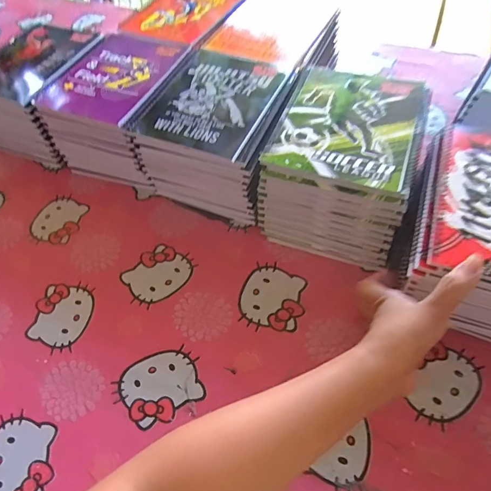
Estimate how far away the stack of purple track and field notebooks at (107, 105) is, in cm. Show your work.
Edge pixels: (124, 33), (86, 174)
True span ~ 22.6 cm
Span in pixels = sqrt((124 - 86)**2 + (174 - 33)**2) = 146 px
Focal length ~ 410 px
Distance = focal length * true span / span in pixels = 410 * 22.6 / 146 = 63.5 cm
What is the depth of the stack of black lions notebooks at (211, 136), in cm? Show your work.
Edge pixels: (221, 52), (185, 203)
True span ~ 21.8 cm
Span in pixels = sqrt((221 - 185)**2 + (203 - 52)**2) = 155 px
Distance = focal length * true span / span in pixels = 410 * 21.8 / 155 = 57.7 cm
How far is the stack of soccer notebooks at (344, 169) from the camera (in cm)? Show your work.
Edge pixels: (369, 74), (315, 254)
True span ~ 23.7 cm
Span in pixels = sqrt((369 - 315)**2 + (254 - 74)**2) = 188 px
Distance = focal length * true span / span in pixels = 410 * 23.7 / 188 = 51.7 cm
